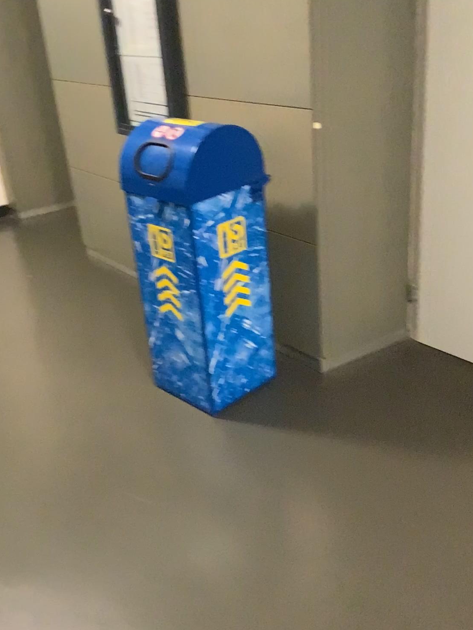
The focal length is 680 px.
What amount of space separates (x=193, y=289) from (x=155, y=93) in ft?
3.89

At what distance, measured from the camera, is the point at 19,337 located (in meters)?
3.36

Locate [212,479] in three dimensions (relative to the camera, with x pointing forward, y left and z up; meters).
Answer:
(2.32, 0.08, -0.55)

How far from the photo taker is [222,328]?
8.30ft

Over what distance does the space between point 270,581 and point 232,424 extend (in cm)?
77

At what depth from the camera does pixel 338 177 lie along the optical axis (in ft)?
8.23

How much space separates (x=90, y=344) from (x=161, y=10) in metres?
1.54

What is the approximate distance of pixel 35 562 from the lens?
2030 mm

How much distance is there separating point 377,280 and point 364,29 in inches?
38.8

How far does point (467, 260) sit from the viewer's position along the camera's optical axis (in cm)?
266

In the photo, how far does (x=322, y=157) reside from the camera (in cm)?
244

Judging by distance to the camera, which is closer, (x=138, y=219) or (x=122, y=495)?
(x=122, y=495)

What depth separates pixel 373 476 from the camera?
7.45 feet

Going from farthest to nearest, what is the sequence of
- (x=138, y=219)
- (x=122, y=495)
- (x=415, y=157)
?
1. (x=415, y=157)
2. (x=138, y=219)
3. (x=122, y=495)

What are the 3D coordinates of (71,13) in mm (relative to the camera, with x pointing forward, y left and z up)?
(3492, 864, 1579)

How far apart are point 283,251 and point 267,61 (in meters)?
0.74

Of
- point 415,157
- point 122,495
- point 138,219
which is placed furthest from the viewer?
point 415,157

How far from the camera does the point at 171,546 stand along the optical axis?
2.05 meters

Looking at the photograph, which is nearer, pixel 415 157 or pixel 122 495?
pixel 122 495

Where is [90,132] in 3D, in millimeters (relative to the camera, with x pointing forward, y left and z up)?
(3815, 826, 1036)

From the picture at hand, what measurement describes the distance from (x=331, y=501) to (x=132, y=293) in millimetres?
1970

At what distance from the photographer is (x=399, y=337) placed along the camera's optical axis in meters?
3.01
